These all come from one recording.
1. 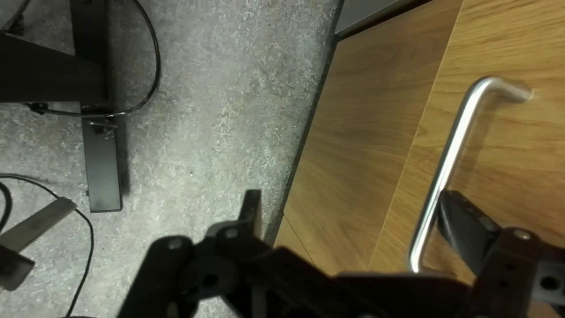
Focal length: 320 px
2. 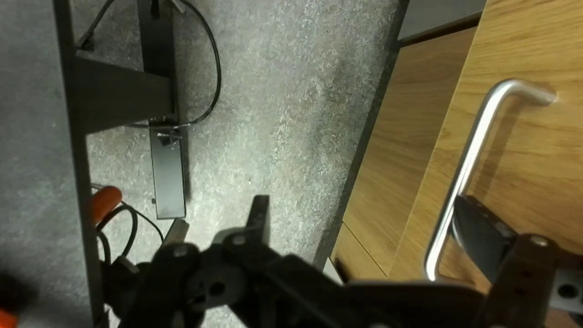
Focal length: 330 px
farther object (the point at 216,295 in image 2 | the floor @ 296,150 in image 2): floor @ 296,150 in image 2
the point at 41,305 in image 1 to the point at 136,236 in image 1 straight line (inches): 12
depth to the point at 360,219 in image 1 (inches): 19
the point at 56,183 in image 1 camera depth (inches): 32
